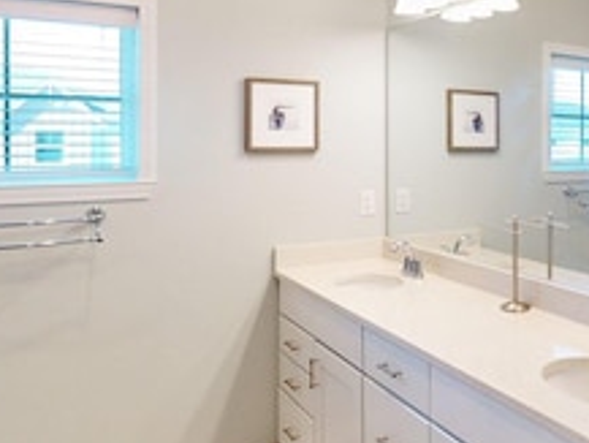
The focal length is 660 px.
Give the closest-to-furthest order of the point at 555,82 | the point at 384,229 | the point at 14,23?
the point at 555,82 → the point at 14,23 → the point at 384,229

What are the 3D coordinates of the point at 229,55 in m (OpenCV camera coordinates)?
(-0.23, -0.70, 2.86)

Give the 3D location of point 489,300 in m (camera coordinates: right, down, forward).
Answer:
(0.72, 0.29, 2.34)

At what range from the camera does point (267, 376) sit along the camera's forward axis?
10.2 feet

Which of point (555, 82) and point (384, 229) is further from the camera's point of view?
point (384, 229)

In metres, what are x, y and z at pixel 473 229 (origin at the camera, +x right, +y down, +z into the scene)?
(0.74, 0.04, 2.61)

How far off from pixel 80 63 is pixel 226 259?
3.09ft

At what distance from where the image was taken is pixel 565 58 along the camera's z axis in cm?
206

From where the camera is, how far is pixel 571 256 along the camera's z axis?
81.9 inches

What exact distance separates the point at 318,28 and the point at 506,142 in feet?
3.49

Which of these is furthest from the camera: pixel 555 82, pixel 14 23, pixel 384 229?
pixel 384 229

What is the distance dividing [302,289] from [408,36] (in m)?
1.21

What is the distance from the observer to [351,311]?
7.48 feet

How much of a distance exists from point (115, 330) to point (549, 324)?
65.7 inches

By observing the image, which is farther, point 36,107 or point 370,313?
point 36,107

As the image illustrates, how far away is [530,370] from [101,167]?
1904 mm

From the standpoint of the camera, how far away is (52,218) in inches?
108

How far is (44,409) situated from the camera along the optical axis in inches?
112

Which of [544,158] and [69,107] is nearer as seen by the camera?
[544,158]

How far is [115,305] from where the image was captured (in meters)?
2.85

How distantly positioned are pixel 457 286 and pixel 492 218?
1.00 feet

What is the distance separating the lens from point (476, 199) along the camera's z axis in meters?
2.59

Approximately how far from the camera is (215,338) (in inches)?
118
